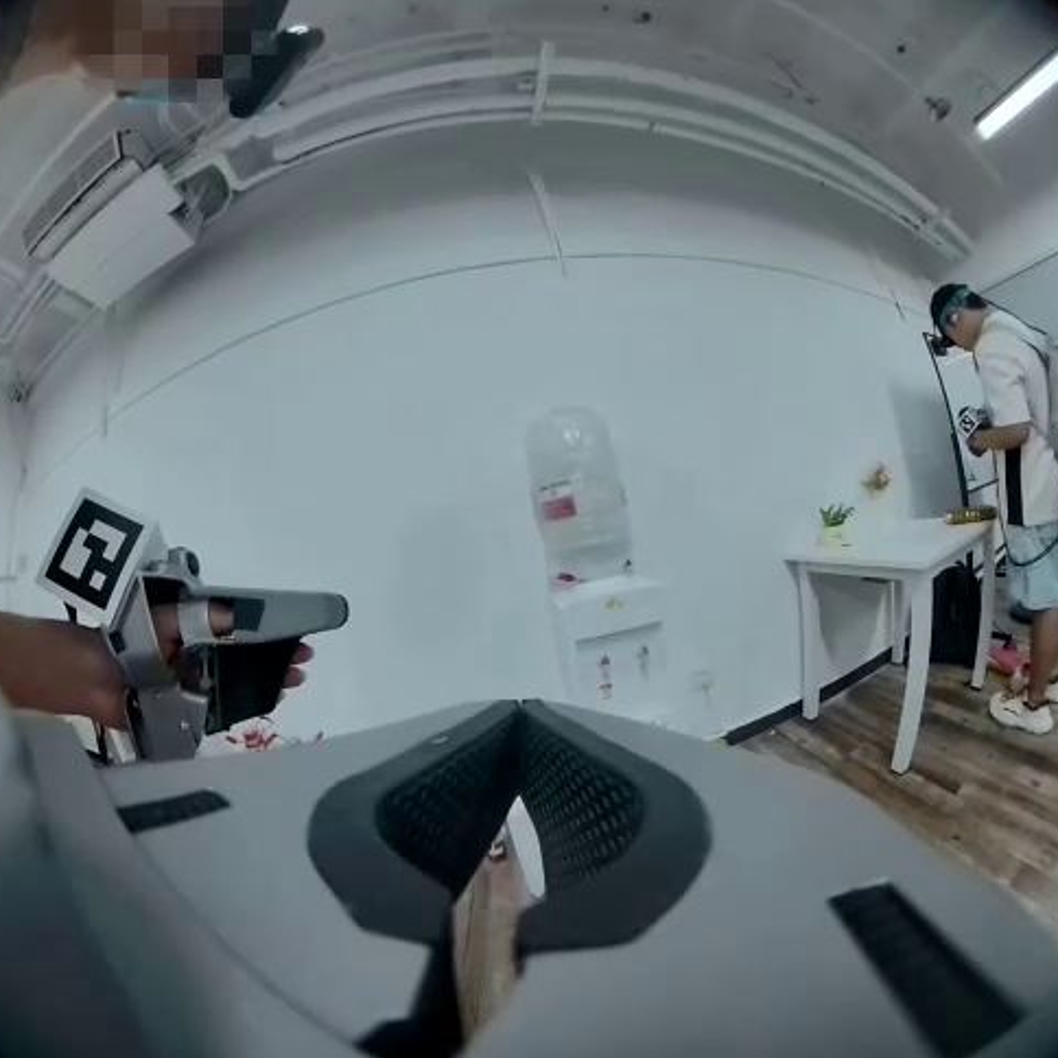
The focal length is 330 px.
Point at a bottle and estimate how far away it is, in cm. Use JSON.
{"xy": [578, 490], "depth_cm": 88.7}
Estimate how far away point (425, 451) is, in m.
1.121
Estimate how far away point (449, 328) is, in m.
1.138
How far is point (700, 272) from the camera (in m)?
1.201
